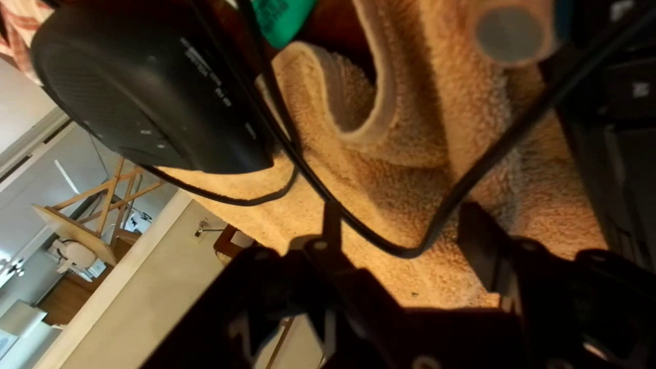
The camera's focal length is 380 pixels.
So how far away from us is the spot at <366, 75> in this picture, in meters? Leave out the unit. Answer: 0.150
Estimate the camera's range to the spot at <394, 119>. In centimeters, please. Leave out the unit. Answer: 11.8
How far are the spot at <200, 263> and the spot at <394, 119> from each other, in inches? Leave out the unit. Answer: 92.8
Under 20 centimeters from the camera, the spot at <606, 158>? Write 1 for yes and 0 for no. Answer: 1
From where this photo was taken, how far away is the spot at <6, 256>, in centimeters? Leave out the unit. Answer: 262.5
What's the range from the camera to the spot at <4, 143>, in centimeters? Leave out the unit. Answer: 201.7
